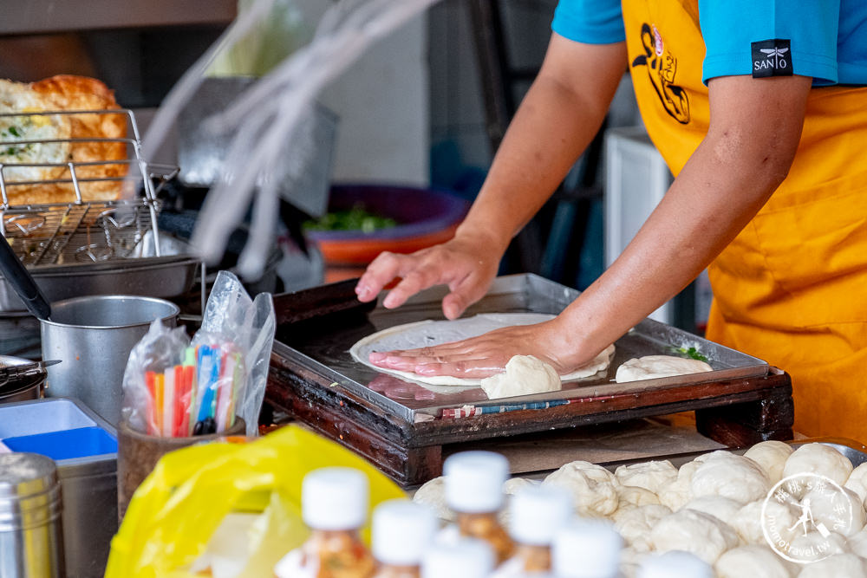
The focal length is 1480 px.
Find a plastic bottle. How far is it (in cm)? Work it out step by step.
Position in the image: (479, 497)
Edges: (466, 451), (498, 564)
Size in the image = √((498 - 466)² + (564 - 451)²) = 117 px
Physical size ≈ 6.5 cm
Distance = focal length × physical size / size in the image = 1480 × 6.5 / 117 = 82.2 cm
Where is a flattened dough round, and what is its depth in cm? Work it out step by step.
Position in the image: (456, 334)
Edges: (355, 344), (612, 344)
Size in the image = 612 - 355 = 257 px
Physical size ≈ 25.9 cm
Distance = focal length × physical size / size in the image = 1480 × 25.9 / 257 = 149.2 cm
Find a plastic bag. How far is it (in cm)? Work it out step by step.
Position in the image: (203, 368)
Edges: (135, 429), (272, 302)
Size in the image = √((272 - 135)² + (429 - 302)²) = 187 px
Physical size ≈ 12.7 cm
Distance = focal length × physical size / size in the image = 1480 × 12.7 / 187 = 100.5 cm
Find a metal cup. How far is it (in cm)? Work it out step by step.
Position in the image: (97, 346)
Edges: (59, 396), (135, 295)
Size in the image = √((135 - 59)² + (396 - 295)²) = 126 px
Physical size ≈ 10.2 cm
Distance = focal length × physical size / size in the image = 1480 × 10.2 / 126 = 119.8 cm
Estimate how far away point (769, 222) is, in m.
1.45
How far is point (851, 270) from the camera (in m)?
1.45
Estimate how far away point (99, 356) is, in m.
1.19
